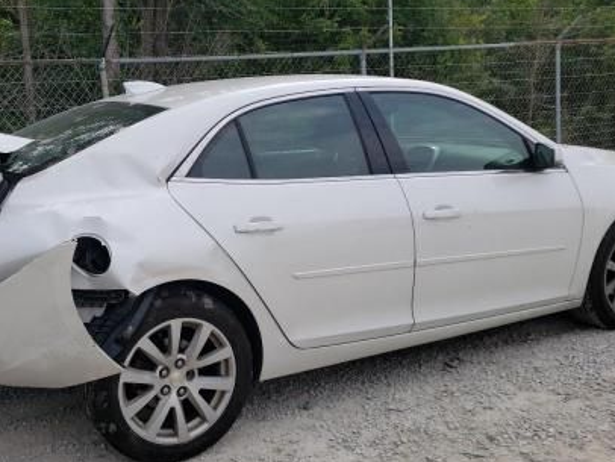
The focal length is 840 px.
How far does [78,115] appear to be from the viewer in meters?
4.08

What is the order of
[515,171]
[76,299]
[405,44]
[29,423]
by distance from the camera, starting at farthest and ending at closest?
1. [405,44]
2. [515,171]
3. [29,423]
4. [76,299]

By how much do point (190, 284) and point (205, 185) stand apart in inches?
17.1

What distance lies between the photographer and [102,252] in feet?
10.4

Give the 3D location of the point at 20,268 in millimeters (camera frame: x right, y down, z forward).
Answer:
(-1060, 139, 3032)

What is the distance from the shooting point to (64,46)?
8715 millimetres

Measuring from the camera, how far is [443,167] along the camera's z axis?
14.1 feet

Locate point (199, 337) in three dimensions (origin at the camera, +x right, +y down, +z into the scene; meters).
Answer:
(-0.44, 0.43, 3.40)

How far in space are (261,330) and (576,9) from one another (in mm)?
11865

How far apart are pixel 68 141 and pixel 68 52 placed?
5.50 m

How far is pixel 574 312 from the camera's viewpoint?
5035 millimetres

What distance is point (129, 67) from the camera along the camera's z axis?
28.1 feet

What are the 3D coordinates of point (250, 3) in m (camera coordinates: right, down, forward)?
(-0.66, -2.61, 9.73)

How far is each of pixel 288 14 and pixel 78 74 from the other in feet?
11.5

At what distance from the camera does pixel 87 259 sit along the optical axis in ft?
10.4

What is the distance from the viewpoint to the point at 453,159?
438cm

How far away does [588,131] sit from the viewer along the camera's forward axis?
12.0 metres

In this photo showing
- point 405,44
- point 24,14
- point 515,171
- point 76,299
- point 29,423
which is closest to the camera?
point 76,299

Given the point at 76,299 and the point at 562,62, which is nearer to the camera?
the point at 76,299

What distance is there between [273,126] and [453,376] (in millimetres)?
1604

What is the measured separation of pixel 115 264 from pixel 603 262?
292 centimetres

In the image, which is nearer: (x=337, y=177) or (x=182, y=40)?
(x=337, y=177)

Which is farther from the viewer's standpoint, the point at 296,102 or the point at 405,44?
the point at 405,44
